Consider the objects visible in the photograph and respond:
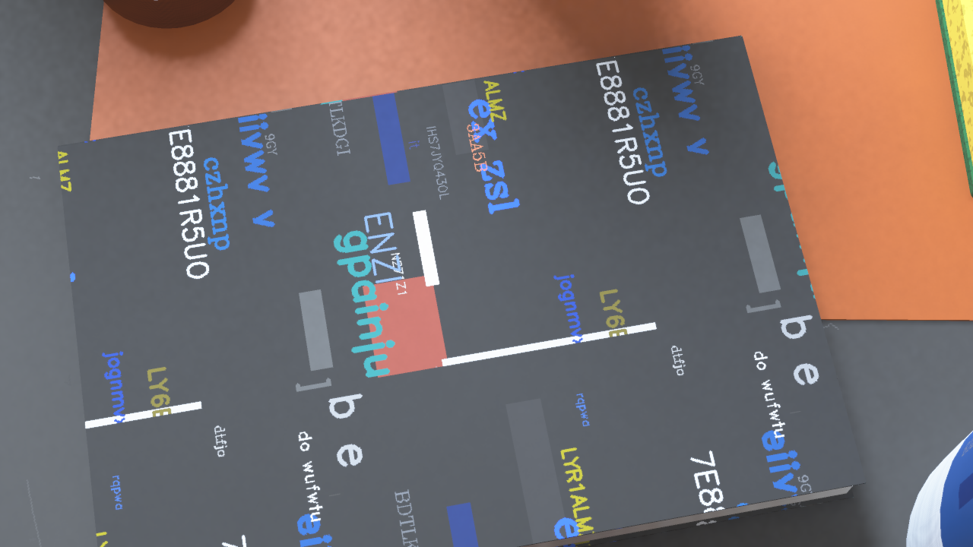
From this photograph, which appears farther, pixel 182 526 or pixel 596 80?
pixel 596 80

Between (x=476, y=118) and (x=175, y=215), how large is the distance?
0.338 feet

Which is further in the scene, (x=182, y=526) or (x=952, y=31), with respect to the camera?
(x=952, y=31)

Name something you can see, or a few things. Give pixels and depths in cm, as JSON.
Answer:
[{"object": "book", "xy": [454, 316], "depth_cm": 51.7}]

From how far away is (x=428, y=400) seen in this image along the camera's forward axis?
0.506 meters

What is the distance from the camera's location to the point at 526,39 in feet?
1.886

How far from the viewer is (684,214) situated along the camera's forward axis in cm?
53.0

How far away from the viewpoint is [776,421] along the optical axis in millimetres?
505

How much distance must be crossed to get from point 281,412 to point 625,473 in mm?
107

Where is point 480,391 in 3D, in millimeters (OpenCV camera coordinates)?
(-2, 36, 508)

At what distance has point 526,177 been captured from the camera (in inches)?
21.05

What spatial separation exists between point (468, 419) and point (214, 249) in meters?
0.099

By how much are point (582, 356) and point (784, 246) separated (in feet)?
0.247

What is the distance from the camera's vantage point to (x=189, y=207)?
1.738 feet

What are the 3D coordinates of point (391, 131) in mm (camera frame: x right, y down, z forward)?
(-31, -47, 540)

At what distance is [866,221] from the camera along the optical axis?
550 mm

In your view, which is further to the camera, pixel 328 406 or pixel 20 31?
pixel 20 31

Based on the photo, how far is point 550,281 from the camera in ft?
1.710
